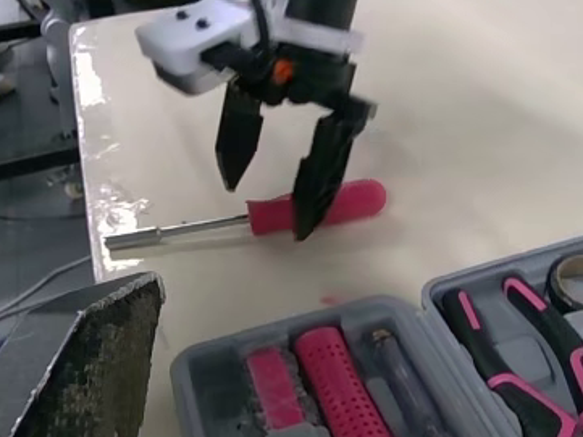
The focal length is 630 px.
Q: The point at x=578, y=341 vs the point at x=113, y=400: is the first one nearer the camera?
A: no
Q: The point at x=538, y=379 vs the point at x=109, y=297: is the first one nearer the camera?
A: no
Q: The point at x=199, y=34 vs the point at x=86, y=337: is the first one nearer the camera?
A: no
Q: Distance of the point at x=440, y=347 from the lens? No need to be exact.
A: 285 mm
